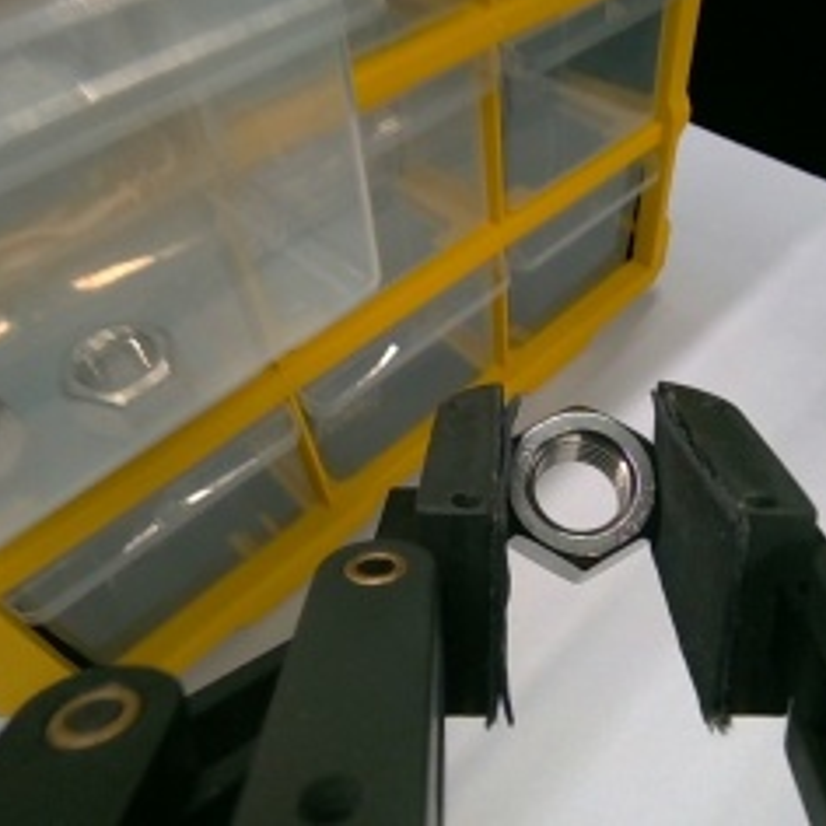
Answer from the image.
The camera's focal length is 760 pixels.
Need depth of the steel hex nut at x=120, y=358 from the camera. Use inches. 5.4
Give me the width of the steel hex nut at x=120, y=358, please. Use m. 0.017
